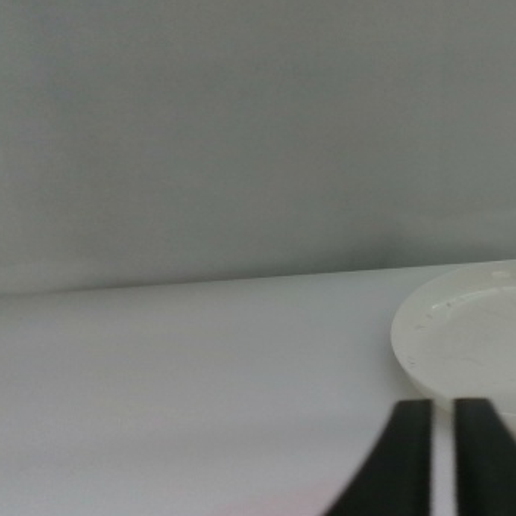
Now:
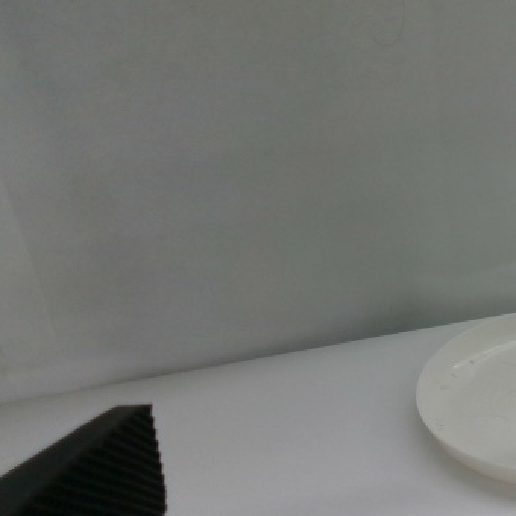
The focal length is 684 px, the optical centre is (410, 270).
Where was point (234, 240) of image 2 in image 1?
[217, 155]
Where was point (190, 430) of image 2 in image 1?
[156, 343]
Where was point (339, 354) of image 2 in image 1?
[314, 284]
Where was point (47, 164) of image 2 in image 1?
[26, 51]
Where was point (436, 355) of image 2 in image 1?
[414, 294]
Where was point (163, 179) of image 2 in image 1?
[147, 82]
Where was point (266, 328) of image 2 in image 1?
[242, 250]
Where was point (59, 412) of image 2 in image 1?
[21, 312]
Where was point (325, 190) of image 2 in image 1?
[317, 113]
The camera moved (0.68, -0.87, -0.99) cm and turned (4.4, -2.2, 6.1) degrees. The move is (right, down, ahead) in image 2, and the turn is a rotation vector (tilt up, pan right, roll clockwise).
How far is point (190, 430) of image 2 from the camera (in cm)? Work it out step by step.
Same point in image 1: (156, 343)
Lens distortion: small
With the camera's turn undone = (156, 343) rotated by (-4.4, 2.2, -6.1) degrees = (194, 421)
Shift in y = 421 - 430 = -9 px, too small to triangulate
Depth by eye ≈ 50.2 cm
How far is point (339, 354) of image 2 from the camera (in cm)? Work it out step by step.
Same point in image 1: (314, 284)
Lens distortion: small
With the camera's turn undone = (314, 284) rotated by (-4.4, 2.2, -6.1) degrees = (345, 345)
Shift in y = 345 - 354 = -9 px, too small to triangulate
Depth by eye ≈ 57.1 cm
